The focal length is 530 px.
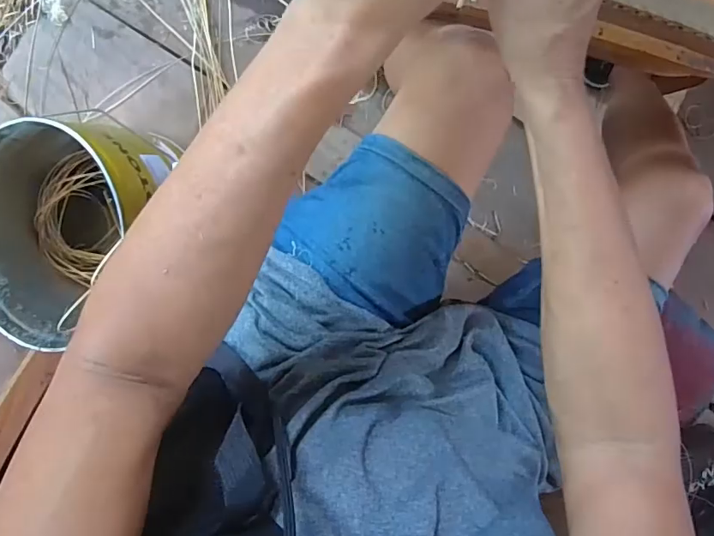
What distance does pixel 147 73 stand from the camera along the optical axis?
0.83 m

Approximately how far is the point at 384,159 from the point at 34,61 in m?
0.84

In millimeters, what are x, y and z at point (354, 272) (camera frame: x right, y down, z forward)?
(-2, 3, 418)

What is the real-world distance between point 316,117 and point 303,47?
32mm

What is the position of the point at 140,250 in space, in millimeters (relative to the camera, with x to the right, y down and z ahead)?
(-107, -7, 244)

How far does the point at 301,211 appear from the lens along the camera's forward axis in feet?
1.51

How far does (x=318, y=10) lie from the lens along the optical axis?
21.4 cm

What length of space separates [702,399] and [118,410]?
110.0 centimetres

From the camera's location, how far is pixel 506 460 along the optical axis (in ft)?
1.29

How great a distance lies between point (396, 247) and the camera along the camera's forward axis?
413mm

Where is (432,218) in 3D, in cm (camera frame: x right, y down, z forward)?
(5.9, -3.9, 41.1)

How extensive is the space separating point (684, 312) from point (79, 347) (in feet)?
3.24

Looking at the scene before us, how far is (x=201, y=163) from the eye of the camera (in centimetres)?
23.6

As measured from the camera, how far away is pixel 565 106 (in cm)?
24.6

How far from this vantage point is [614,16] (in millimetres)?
338

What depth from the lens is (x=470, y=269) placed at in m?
0.89
